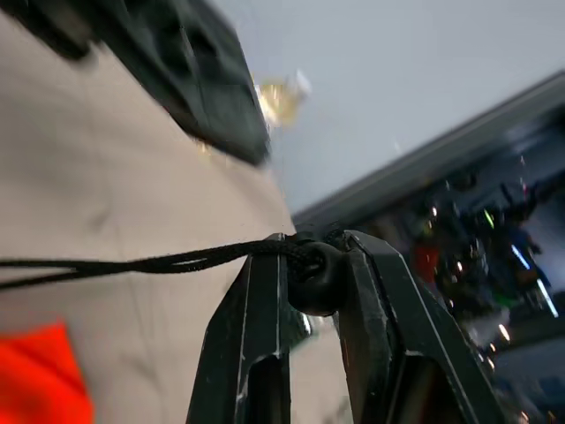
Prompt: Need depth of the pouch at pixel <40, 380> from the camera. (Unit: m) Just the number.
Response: 0.201

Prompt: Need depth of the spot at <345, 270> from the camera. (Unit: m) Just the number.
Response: 0.085

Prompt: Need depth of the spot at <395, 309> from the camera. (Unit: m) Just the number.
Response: 0.064

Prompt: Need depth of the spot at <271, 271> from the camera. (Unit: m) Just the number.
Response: 0.077

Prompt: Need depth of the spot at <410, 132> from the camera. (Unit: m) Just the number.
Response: 0.737

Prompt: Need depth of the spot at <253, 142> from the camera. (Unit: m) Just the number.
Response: 0.103

